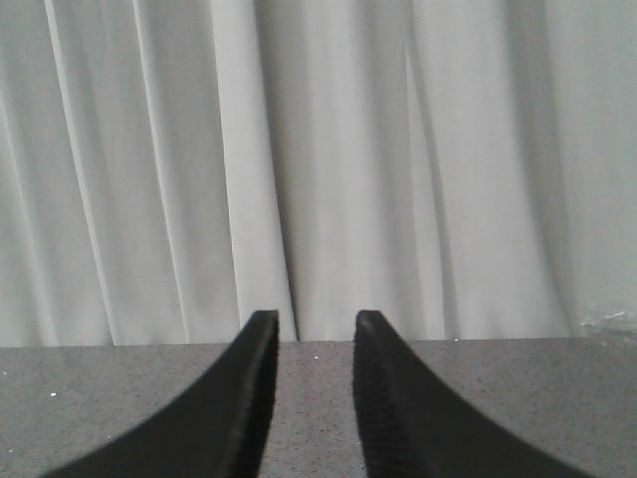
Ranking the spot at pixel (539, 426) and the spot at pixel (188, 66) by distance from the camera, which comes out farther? spot at pixel (188, 66)
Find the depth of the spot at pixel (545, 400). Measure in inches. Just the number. 23.8
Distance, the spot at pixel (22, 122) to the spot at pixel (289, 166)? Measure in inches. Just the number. 16.3
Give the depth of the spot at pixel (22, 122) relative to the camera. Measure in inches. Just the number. 30.1
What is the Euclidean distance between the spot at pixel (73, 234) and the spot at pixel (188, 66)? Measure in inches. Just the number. 13.5
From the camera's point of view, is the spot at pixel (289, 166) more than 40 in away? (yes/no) no
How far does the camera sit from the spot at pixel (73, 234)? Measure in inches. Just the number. 32.4
